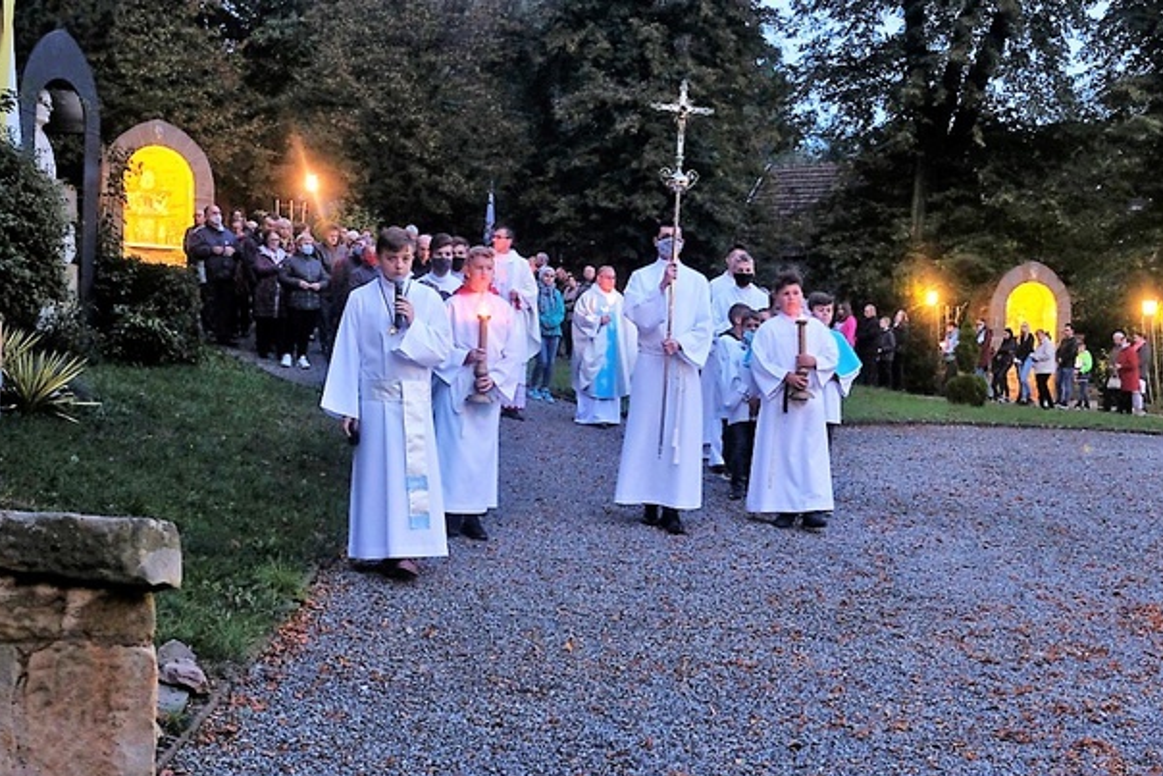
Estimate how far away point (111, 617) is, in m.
2.977
